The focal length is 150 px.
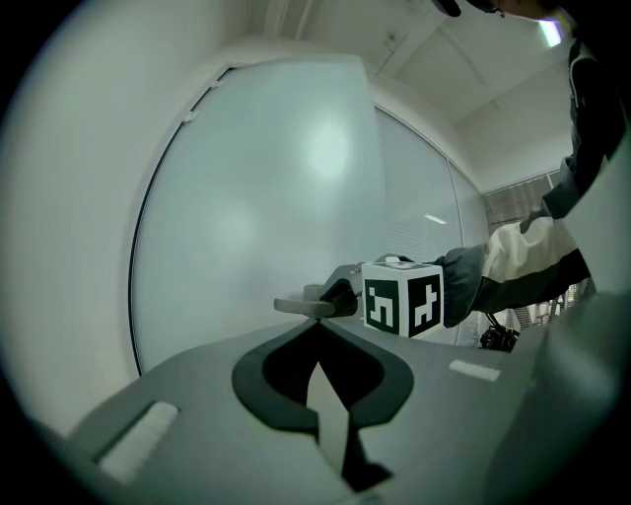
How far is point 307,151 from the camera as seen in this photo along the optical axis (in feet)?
2.004

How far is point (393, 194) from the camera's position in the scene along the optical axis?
2.450 ft

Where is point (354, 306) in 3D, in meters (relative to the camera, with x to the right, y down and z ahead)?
(0.070, 0.102, 0.258)

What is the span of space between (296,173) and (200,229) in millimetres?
437

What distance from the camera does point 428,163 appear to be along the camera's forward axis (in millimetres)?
937

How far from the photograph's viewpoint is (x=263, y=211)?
53.2 cm

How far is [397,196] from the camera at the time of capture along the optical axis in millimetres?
756

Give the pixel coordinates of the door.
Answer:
(266,197)

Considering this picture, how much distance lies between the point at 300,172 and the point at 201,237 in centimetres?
46.7

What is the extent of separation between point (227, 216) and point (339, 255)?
1.518 ft

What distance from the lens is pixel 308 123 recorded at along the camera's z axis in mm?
630

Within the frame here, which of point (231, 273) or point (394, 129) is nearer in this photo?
point (231, 273)

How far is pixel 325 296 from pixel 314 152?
649mm

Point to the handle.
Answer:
(301, 308)

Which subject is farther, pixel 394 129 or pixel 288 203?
pixel 394 129

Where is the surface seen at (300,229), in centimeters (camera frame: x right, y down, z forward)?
(-6.2, -8.3, 57.0)

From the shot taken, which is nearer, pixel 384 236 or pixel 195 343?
pixel 195 343

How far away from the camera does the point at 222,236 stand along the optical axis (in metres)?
0.479

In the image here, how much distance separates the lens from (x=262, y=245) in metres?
0.521
